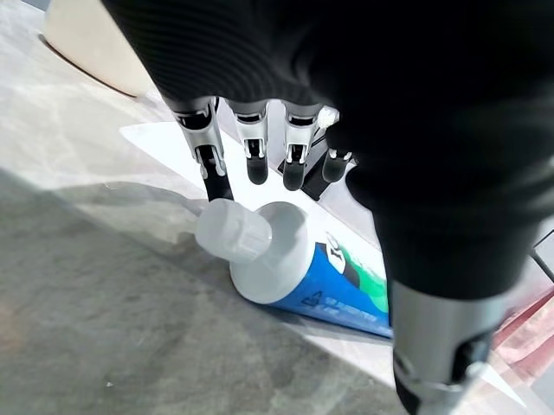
### Does the spot at (93, 286) sit beyond the 6 centimetres mark from the camera? Write 1 for yes and 0 for no.
1

### What's farther from the viewpoint: the spot at (164, 360) or the spot at (398, 290)? Reply in plain English.
In terms of distance to the camera, between the spot at (164, 360) and the spot at (398, 290) the larger belongs to the spot at (164, 360).

### How far from the camera would you say the spot at (262, 382) is? Reply in plain English.
The distance between the lens and the spot at (262, 382) is 11.2 centimetres.

### Is the spot at (415, 271) farther from the camera than the spot at (324, 290), or is it the other way around? Reply in plain English.
Seen from the camera, of the spot at (415, 271) and the spot at (324, 290) the further one is the spot at (324, 290).

### Looking at this photo, what's the depth of the spot at (458, 383)? Reply in plain English.
From the viewpoint of this photo, the spot at (458, 383) is 7.2 centimetres away.

